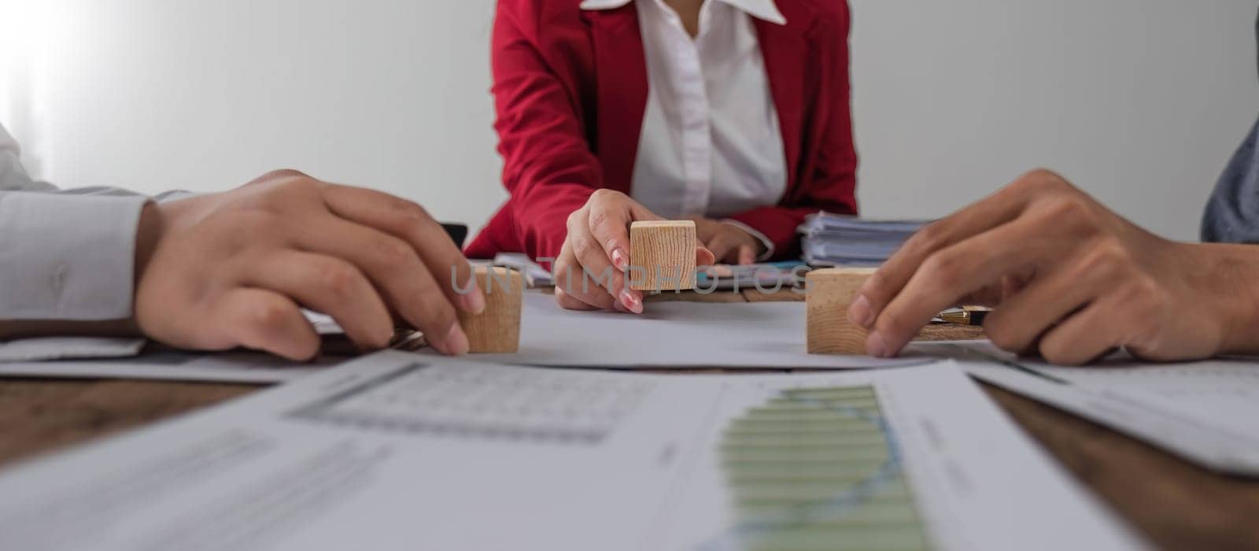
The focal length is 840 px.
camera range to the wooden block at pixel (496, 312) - 39.4cm
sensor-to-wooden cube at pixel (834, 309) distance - 39.7cm
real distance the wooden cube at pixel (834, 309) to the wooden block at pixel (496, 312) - 15.8cm
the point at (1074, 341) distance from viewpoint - 36.1cm
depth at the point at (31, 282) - 34.9cm
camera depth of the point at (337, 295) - 33.5cm
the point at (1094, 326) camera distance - 35.9cm
